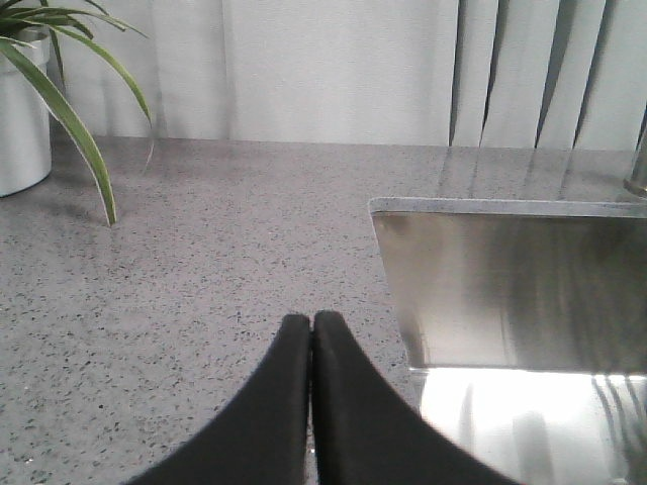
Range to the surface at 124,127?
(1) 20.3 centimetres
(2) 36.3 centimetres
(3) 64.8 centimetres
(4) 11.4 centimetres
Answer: 3
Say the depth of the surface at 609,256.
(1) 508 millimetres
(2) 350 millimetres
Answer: 1
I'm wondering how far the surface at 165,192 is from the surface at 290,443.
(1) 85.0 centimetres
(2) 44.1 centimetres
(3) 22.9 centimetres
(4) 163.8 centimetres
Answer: 2
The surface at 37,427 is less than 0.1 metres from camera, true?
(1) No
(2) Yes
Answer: 1
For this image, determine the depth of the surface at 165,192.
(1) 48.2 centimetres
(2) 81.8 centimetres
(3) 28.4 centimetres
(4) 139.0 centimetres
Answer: 1
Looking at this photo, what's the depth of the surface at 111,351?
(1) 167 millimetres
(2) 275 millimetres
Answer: 2
